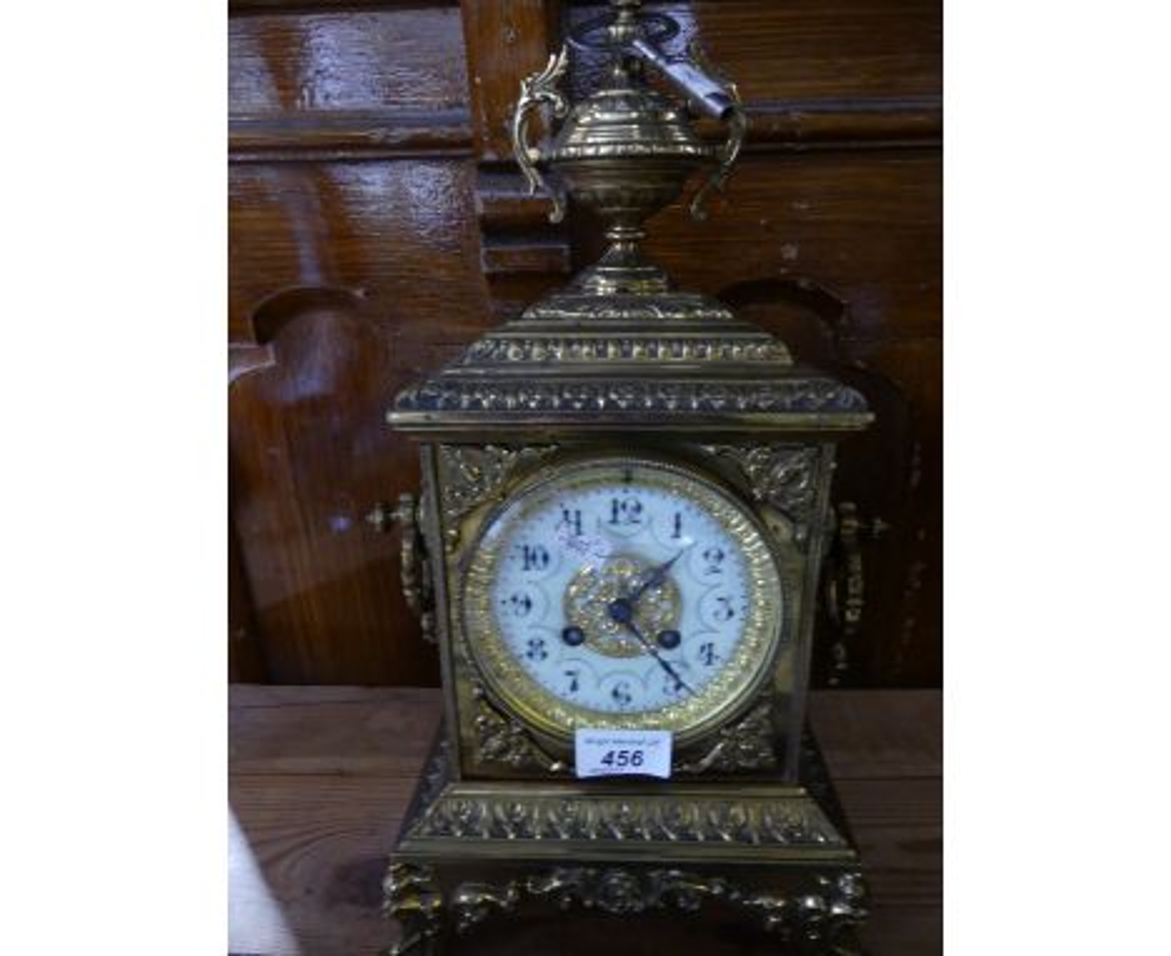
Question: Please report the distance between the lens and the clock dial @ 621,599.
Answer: ~0.637 m

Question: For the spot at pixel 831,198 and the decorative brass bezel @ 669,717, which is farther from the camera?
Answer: the spot at pixel 831,198

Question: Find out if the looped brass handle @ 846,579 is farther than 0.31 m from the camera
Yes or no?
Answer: yes

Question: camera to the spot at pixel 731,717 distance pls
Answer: ~0.647 m

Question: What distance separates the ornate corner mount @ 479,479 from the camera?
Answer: ~0.628 m

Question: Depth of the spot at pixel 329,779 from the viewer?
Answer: ~0.799 m

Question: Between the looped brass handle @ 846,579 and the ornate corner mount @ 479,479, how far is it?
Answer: ~0.159 m

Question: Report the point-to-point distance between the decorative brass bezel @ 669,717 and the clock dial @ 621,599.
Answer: ~0.055 m

